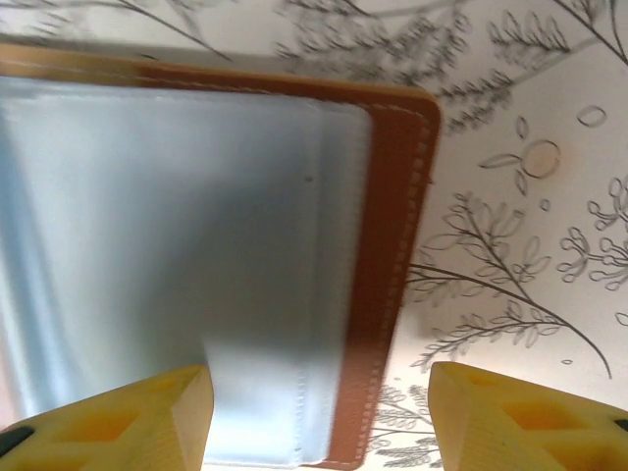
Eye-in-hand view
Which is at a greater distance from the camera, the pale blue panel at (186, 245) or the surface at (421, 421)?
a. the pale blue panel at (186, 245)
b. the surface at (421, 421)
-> b
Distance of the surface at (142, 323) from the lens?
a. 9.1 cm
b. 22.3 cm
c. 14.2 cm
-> a
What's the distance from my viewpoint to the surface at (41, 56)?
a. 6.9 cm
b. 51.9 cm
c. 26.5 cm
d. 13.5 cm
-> a
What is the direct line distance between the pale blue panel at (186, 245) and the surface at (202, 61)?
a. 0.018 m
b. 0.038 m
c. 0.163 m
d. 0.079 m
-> b
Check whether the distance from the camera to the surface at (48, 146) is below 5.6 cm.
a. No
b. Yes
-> a
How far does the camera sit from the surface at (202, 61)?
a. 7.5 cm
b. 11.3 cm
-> a
